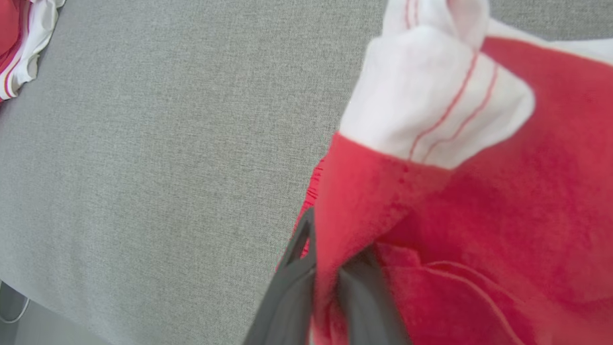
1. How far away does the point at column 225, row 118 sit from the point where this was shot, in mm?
214 mm or so.
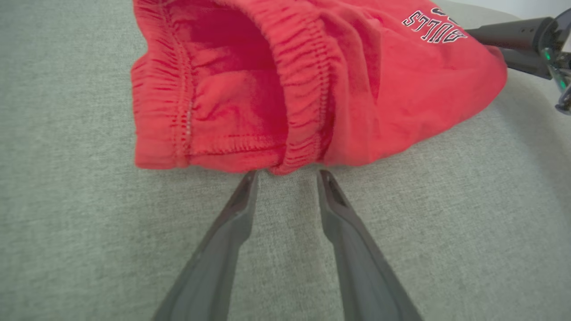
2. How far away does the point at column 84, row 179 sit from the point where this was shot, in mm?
92 mm or so.
